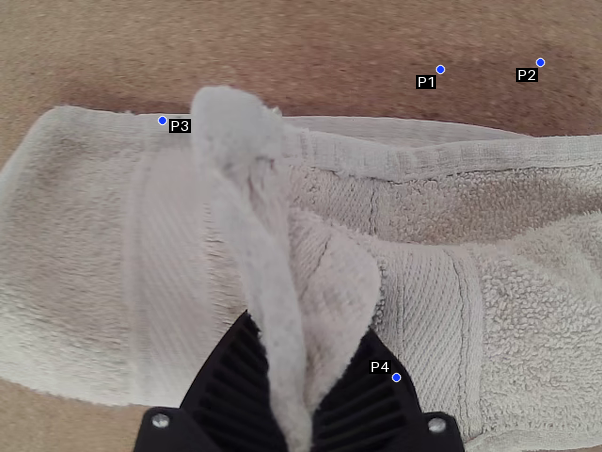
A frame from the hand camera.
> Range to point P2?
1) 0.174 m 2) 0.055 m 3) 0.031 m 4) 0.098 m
1
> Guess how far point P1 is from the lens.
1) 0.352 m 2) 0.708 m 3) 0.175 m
3
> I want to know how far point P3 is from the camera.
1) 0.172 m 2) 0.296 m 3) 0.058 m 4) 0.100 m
1
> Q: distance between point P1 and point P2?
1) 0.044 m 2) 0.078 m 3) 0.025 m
1
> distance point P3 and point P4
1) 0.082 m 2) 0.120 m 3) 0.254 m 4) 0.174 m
2
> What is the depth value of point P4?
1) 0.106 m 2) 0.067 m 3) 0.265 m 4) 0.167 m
1
